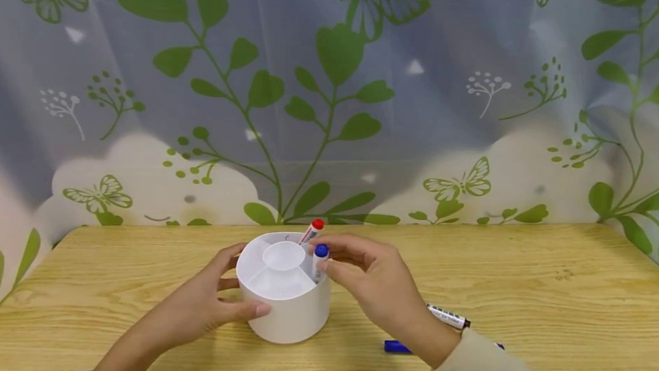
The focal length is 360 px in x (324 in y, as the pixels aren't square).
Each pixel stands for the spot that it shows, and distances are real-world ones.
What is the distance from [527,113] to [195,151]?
499 millimetres

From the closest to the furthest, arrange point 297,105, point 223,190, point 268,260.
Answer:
point 268,260, point 297,105, point 223,190

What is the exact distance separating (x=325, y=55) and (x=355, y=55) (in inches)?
1.55

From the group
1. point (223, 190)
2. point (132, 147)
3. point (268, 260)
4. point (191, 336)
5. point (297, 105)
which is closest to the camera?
point (191, 336)

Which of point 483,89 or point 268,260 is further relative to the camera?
point 483,89

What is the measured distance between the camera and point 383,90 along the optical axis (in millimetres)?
477

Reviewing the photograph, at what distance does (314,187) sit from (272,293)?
231 millimetres

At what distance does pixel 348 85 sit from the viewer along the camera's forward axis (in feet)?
1.530

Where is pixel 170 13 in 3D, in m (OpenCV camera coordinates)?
(-0.193, -0.233, 0.413)

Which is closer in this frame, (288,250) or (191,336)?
(191,336)

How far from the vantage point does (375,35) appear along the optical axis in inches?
17.50

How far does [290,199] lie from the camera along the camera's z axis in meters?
0.616

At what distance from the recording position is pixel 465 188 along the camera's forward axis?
1.935 feet

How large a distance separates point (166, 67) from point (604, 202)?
0.758 m

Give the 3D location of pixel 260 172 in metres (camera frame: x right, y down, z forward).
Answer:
(-0.112, -0.023, 0.572)

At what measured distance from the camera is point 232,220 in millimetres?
654

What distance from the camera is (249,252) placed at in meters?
0.455

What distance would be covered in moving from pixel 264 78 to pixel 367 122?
0.519 feet

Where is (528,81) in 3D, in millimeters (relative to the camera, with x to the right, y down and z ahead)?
(263, -152, 461)

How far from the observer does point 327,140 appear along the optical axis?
52.5 cm

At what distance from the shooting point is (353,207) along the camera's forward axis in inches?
25.06

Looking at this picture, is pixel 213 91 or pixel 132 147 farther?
pixel 132 147

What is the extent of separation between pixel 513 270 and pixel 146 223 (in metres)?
0.634
